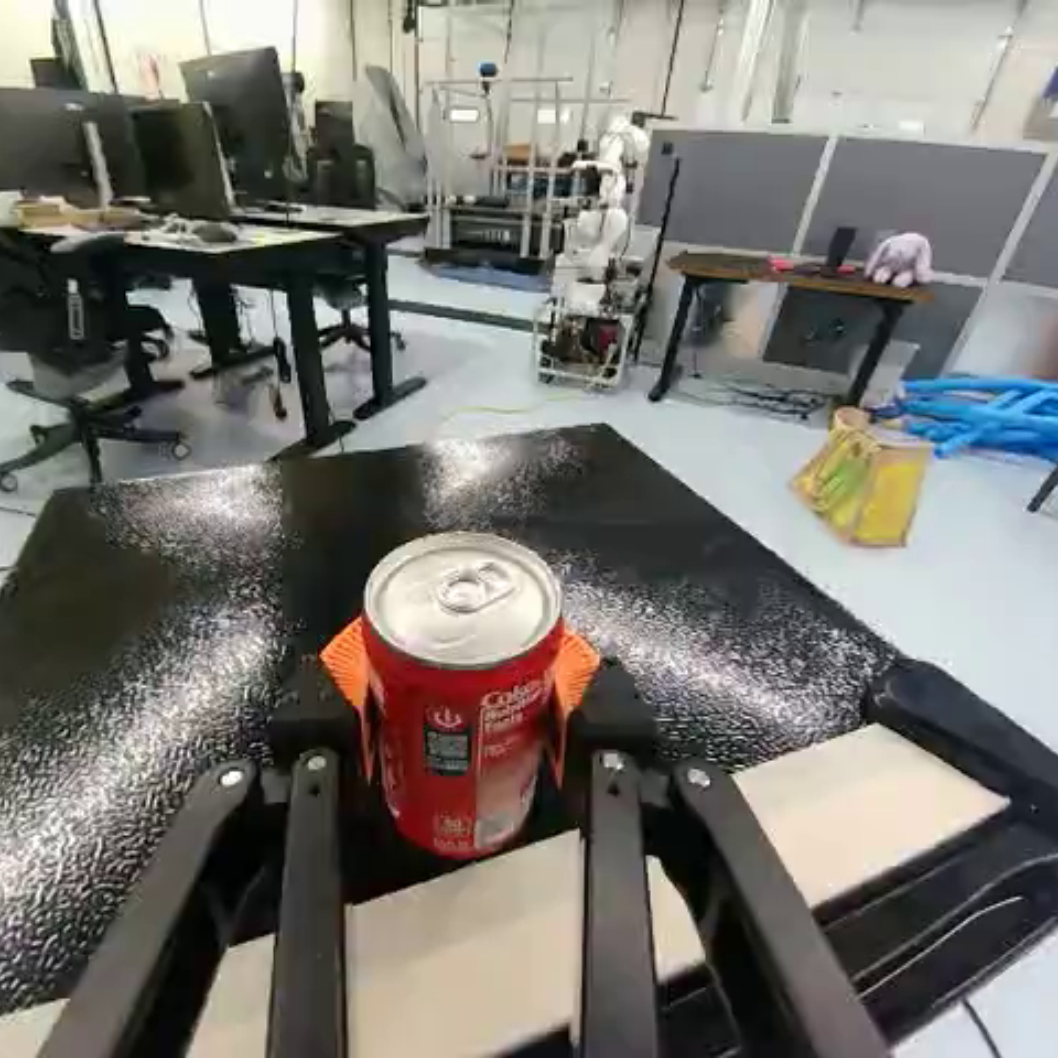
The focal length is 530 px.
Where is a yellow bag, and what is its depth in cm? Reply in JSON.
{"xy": [860, 483], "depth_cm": 174.5}
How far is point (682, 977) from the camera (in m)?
0.17
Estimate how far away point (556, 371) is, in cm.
280.5
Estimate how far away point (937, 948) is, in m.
0.19
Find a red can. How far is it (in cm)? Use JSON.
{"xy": [463, 607], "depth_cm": 14.7}
